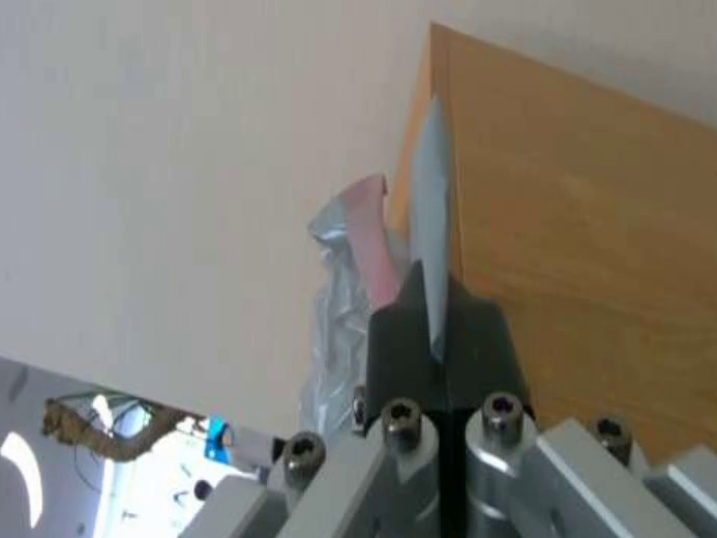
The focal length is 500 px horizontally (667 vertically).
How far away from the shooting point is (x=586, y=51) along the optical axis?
1.304 ft

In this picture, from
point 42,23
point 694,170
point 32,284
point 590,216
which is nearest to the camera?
point 590,216

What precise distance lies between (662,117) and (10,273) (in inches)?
24.99

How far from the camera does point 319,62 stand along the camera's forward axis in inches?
16.65

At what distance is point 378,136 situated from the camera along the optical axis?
1.464 feet

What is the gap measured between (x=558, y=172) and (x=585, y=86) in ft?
0.440

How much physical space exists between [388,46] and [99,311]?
0.388 meters

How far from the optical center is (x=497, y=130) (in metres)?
0.281

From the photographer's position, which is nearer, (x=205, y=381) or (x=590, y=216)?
(x=590, y=216)

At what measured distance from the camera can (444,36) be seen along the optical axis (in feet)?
1.190

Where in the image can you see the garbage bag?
[349,284]

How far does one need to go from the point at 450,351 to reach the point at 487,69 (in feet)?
0.859

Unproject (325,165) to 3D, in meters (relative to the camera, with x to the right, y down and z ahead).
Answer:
(-0.029, -0.072, 0.465)

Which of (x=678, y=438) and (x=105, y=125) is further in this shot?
(x=105, y=125)

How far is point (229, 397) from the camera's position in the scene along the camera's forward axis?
617 mm

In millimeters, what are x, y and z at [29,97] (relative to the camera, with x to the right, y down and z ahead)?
(-291, -115, 461)

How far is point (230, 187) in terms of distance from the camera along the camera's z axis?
0.485 meters

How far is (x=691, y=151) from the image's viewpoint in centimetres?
32.6
